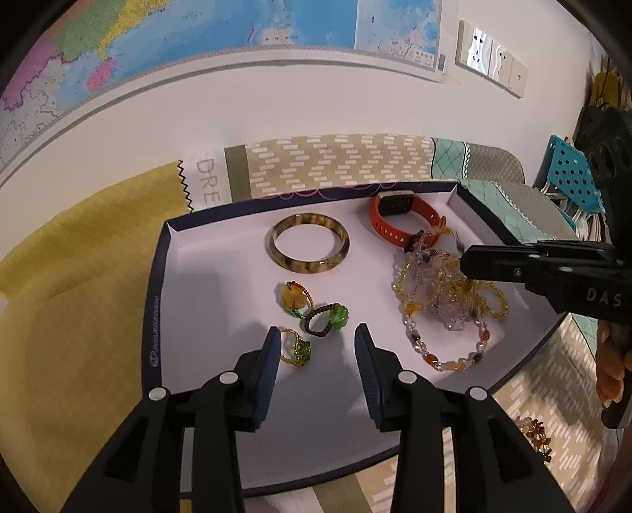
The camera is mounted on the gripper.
Question: How much distance separates the camera from the spot at pixel (440,249)?
A. 28 centimetres
B. 19 centimetres
Answer: B.

Question: Work out how far the spot at pixel (450,182) is from the camera's viewpoint.
A. 12 centimetres
B. 23 centimetres
Answer: B.

Question: From where this photo was taken, how far away is the spot at pixel (161,197)?
A. 21 centimetres
B. 101 centimetres
C. 219 centimetres
D. 46 centimetres
Answer: A.

Question: Tell me how far it is between the spot at pixel (448,112) and the spot at pixel (440,249).
A. 27 centimetres
B. 12 centimetres
C. 18 centimetres
Answer: A.

Question: Okay, the spot at pixel (448,112) versus the spot at pixel (516,257): which one's closer to the camera?
A. the spot at pixel (516,257)
B. the spot at pixel (448,112)
Answer: A.

Question: Who's farther from the camera here, the spot at pixel (335,224) or the spot at pixel (132,406)?
A. the spot at pixel (132,406)
B. the spot at pixel (335,224)
Answer: B.

Question: What's the 3D distance the spot at pixel (450,182) to the spot at pixel (161,197)?
A. 61 centimetres
B. 31 centimetres
Answer: B.

